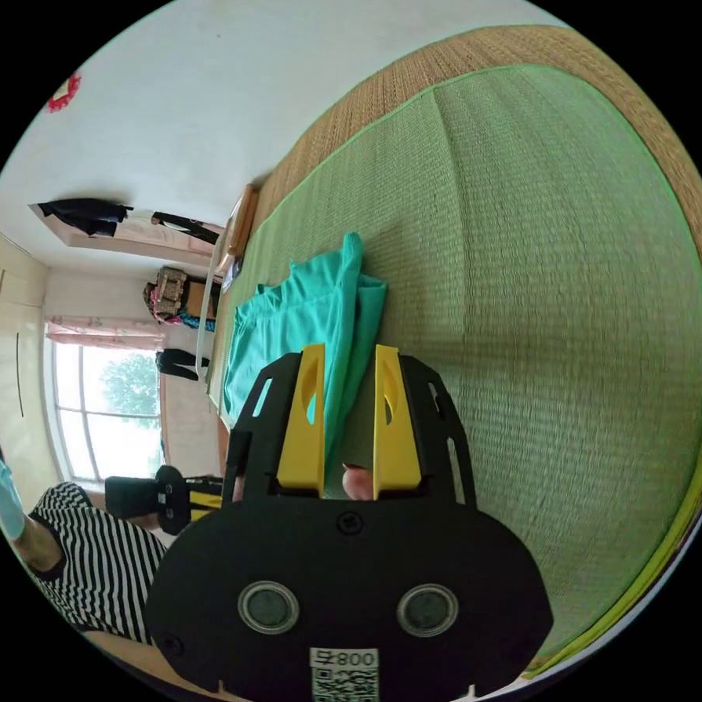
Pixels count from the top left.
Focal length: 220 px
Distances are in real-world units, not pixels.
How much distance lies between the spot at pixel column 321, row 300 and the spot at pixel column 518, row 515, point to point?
~34.0cm
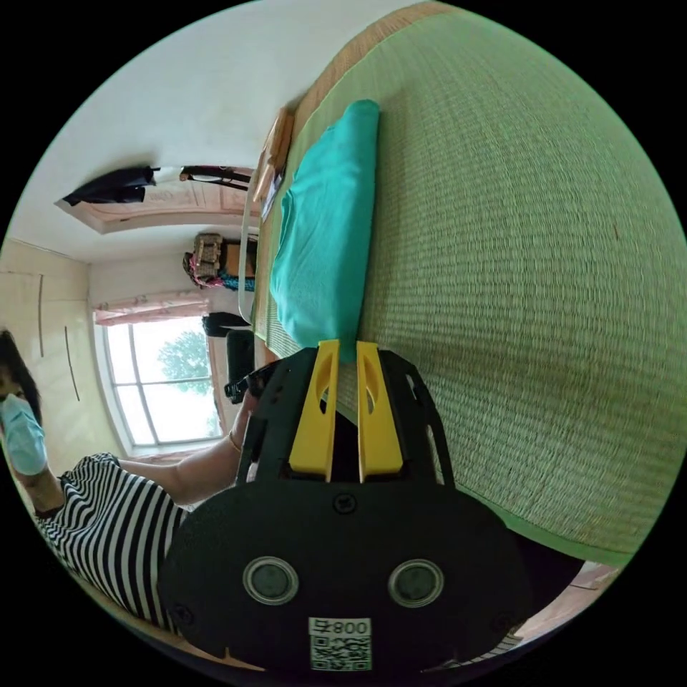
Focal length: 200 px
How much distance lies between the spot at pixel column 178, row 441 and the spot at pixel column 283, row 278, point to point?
~497.7cm
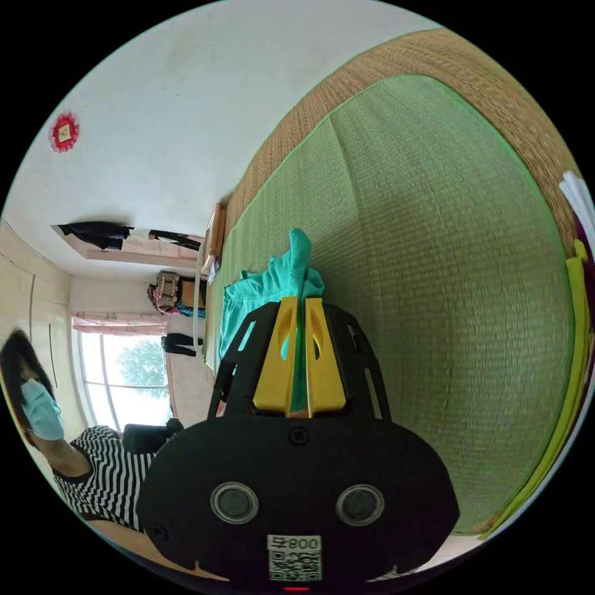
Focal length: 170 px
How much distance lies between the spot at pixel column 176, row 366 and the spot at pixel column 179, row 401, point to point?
~78.2cm
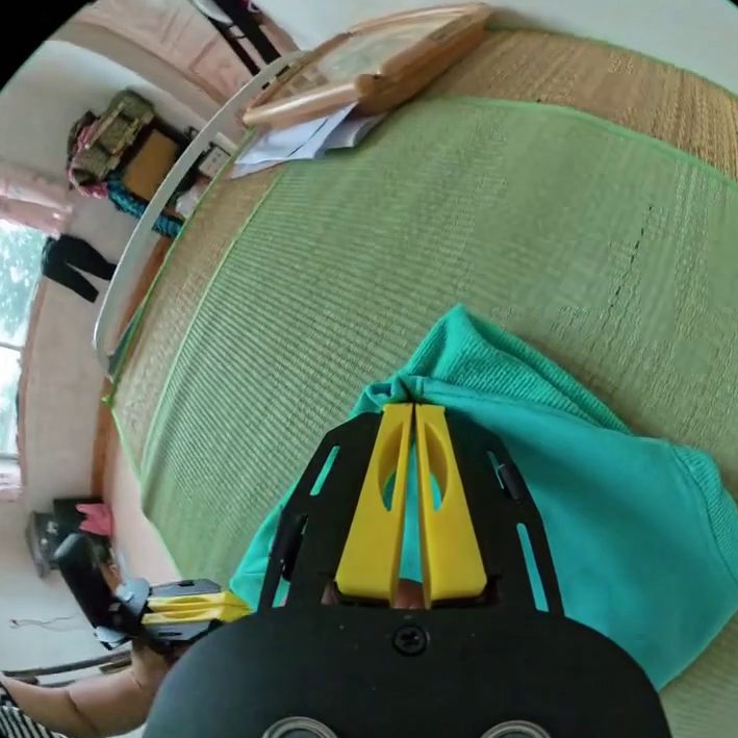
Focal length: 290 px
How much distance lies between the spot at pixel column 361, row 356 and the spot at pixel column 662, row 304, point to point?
~24.7cm
